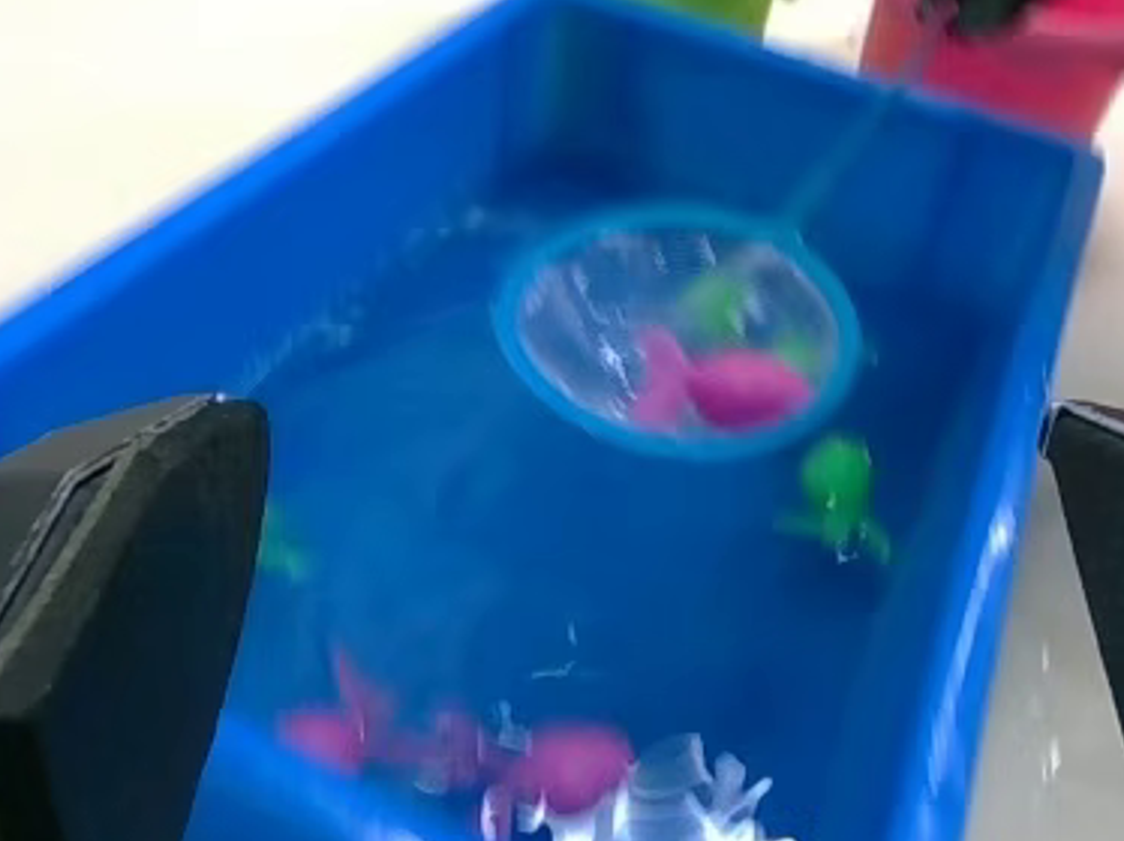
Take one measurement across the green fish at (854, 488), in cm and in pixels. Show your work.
Physical span ≈ 2.7 cm
Edges: (831, 552), (868, 453)
Span in the image = √((868 − 831)² + (552 − 453)²) = 106 px
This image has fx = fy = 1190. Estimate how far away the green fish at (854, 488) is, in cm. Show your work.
Depth = focal length × physical span ÷ span in the image = 1190 × 2.7 ÷ 106 = 30.3 cm
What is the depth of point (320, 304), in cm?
31.6
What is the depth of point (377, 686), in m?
0.236
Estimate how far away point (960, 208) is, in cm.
36.3
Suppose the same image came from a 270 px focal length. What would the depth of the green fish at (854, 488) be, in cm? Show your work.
Depth = focal length × physical span ÷ span in the image = 270 × 2.7 ÷ 106 = 6.9 cm
